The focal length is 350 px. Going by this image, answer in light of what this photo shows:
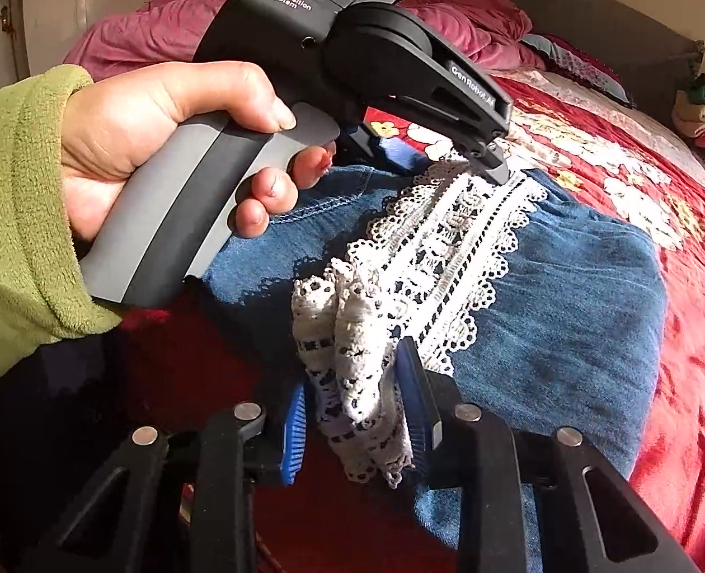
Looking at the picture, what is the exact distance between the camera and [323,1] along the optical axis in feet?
0.29

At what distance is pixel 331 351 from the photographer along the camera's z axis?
0.11 m

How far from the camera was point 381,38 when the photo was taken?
0.297 ft

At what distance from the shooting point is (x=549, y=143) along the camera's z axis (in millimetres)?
309

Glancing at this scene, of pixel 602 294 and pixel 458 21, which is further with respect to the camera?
pixel 458 21

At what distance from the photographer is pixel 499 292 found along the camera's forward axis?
154mm

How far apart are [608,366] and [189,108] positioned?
201mm

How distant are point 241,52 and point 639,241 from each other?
0.803 ft

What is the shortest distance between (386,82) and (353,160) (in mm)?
101

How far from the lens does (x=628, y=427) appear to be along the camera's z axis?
4.12 inches

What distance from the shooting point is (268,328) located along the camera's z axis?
138 millimetres

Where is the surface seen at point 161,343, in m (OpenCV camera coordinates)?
(-0.095, 0.030, 0.150)

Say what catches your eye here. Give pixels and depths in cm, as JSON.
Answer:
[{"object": "denim pants", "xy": [573, 308], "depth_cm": 14.5}]

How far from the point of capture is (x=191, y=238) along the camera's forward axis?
109mm

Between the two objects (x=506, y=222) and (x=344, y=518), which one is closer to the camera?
(x=344, y=518)

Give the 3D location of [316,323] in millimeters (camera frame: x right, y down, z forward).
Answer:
(-12, 12, 114)

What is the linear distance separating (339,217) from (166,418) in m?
0.14

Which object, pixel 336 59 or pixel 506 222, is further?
pixel 506 222
